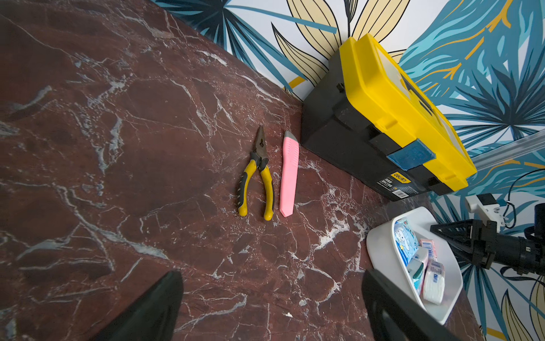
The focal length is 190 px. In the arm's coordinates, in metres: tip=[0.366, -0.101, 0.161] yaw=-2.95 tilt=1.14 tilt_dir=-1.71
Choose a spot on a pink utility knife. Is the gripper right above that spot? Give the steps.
Pink utility knife: at (290, 147)
Spot straight below the gripper: (190, 289)
Offset right in the image ≈ 0.127 m
Offset up in the image ≈ 0.215 m
Image right, in the arm's axes = (cos(yaw), sin(yaw)) = (cos(-2.95), sin(-2.95)) = (-0.982, -0.190)
Image up, in the arm's axes = (-sin(yaw), cos(yaw)) = (0.190, -0.982)
Move = offset right × image right + offset up × image up = 0.127 × (-0.982, -0.190) + 0.215 × (0.190, -0.982) = (-0.084, -0.235) m
Goal = tip + move = (0.366, -0.101) + (-0.084, -0.235) = (0.282, -0.336) m
Distance to move = √((-0.084)² + (-0.235)²) = 0.250 m
Lined up (within 0.02 m)? 0.250 ≥ 0.02, so no
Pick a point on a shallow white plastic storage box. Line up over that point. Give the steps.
Shallow white plastic storage box: at (385, 256)
Spot straight below the gripper: (190, 289)
Offset right in the image ≈ 0.310 m
Offset up in the image ≈ 0.051 m
Image right, in the arm's axes = (cos(yaw), sin(yaw)) = (cos(-2.95), sin(-2.95)) = (-0.982, -0.190)
Image up, in the arm's axes = (-sin(yaw), cos(yaw)) = (0.190, -0.982)
Move = offset right × image right + offset up × image up = 0.310 × (-0.982, -0.190) + 0.051 × (0.190, -0.982) = (-0.295, -0.109) m
Goal = tip + move = (0.366, -0.101) + (-0.295, -0.109) = (0.071, -0.210) m
Distance to move = √((-0.295)² + (-0.109)²) = 0.314 m
Lined up before moving (within 0.02 m)? 0.314 ≥ 0.02, so no
